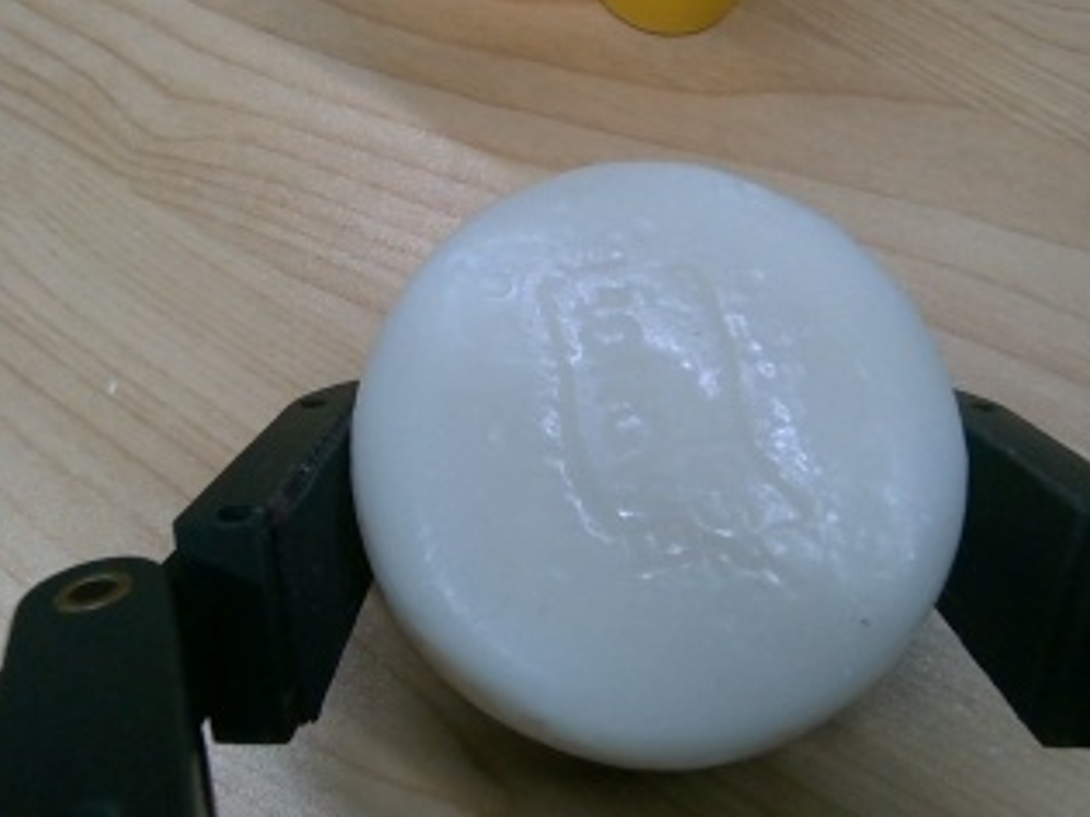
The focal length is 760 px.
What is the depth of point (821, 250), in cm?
7.7
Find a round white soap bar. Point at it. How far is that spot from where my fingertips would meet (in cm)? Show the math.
Where the fingertips would meet: pixel (632, 445), depth ≈ 11.2 cm
Round white soap bar: pixel (662, 455), depth ≈ 6.9 cm
Forward = object depth - fingertip depth = 6.9 - 11.2 = -4.3 cm
Right of the fingertips ≈ -0.1 cm
Down from the fingertips ≈ -0.2 cm
Distance = √(forward² + right² + down²) = √((-4.3)² + (-0.1)² + (-0.2)²) = 4.3 cm
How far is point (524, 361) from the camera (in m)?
0.07
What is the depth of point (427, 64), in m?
0.13
